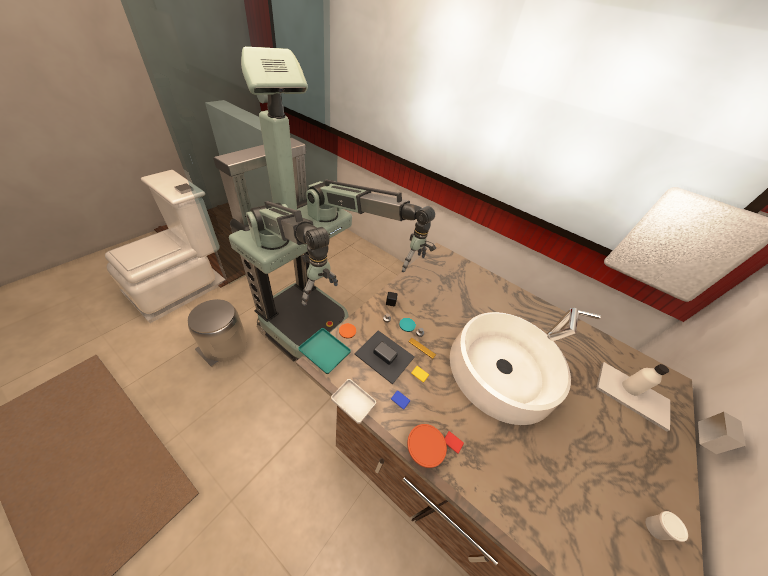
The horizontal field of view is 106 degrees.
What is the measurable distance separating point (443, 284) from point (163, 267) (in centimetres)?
192.0

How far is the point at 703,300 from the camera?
161.0 cm

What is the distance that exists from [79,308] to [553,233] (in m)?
3.409

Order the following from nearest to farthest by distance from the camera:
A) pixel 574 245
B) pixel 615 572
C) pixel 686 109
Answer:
pixel 615 572 < pixel 686 109 < pixel 574 245

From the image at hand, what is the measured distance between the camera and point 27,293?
7.087 ft

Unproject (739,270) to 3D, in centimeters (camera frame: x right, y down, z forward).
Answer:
(179.6, -8.8, 146.0)

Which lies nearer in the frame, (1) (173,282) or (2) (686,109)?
(2) (686,109)

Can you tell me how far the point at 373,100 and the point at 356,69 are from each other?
0.229 metres

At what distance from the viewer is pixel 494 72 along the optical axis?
1.569 m

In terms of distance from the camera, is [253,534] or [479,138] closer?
[253,534]

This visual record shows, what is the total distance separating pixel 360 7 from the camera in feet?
5.949

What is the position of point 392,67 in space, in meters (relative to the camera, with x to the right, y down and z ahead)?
(0.055, -1.438, 1.885)

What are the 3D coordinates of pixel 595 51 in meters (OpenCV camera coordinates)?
(0.954, -1.067, 1.303)

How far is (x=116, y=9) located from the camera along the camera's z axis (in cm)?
192.9

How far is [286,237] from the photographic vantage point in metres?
1.062

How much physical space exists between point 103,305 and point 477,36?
3058 millimetres

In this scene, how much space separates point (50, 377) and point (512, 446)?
262.2 cm

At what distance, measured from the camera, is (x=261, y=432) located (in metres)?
1.722

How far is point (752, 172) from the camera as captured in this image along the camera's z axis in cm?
121.0

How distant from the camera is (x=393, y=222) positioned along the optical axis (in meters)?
2.775

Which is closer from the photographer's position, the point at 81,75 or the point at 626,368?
the point at 626,368

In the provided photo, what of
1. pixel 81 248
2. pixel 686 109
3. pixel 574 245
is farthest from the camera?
pixel 81 248

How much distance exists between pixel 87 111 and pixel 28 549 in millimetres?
2596
